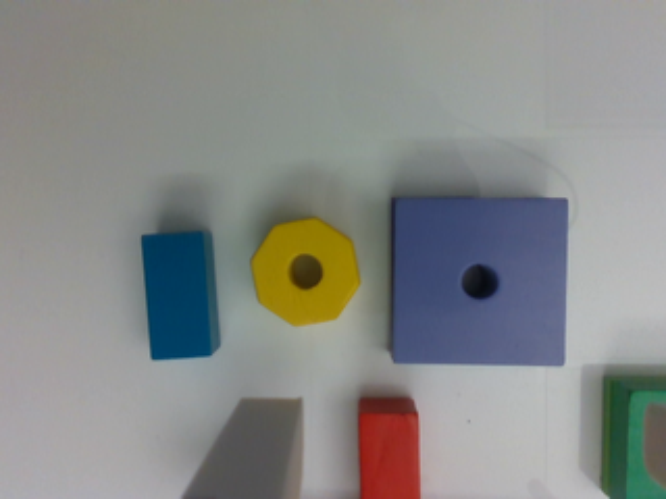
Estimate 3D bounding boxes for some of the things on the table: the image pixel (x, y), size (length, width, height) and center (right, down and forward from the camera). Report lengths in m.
blue rectangular block: [477, 281]; [0.081, 0.078, 0.029]; [0.069, 0.015, 0.314] m
yellow heptagonal block: [304, 271]; [0.049, 0.048, 0.029]; [-0.013, 0.010, 0.315] m

